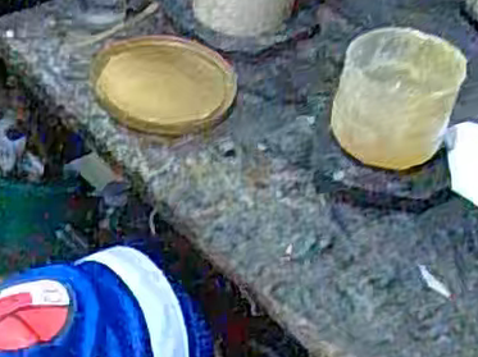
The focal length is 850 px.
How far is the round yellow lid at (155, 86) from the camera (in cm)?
58.2
